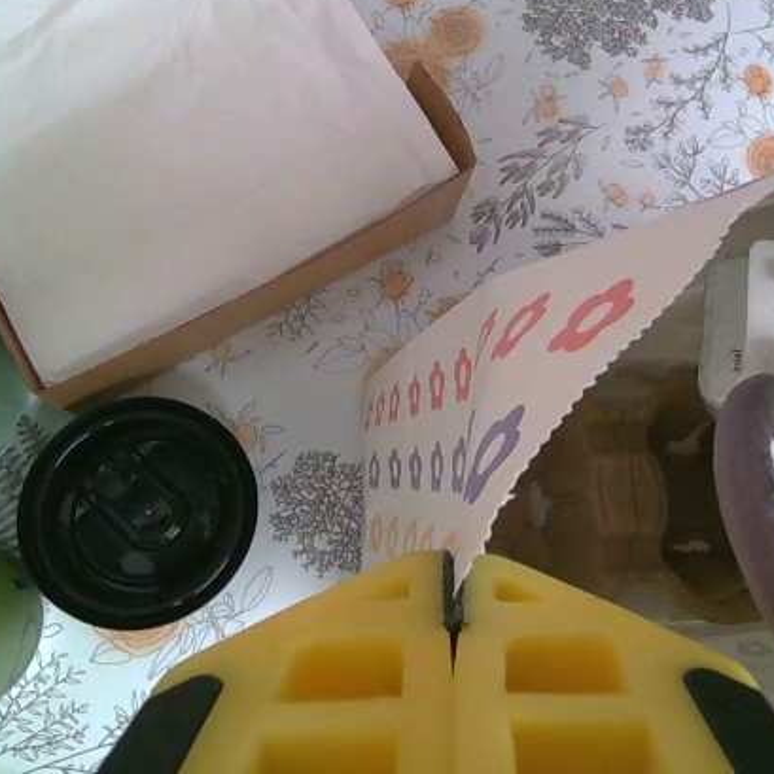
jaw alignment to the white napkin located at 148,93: Left 133 mm and up 20 mm.
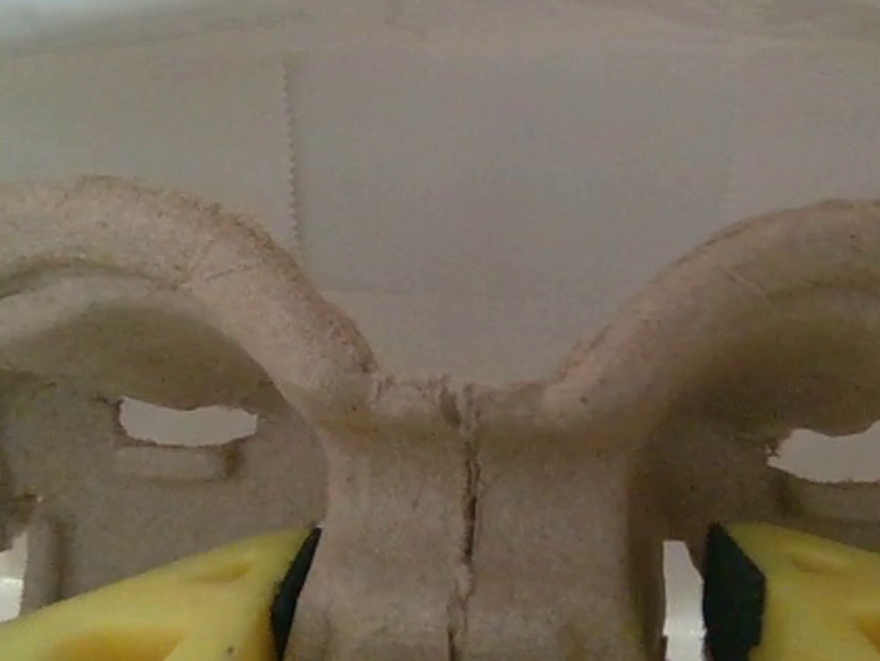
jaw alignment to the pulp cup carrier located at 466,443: Left 5 mm and up 24 mm.
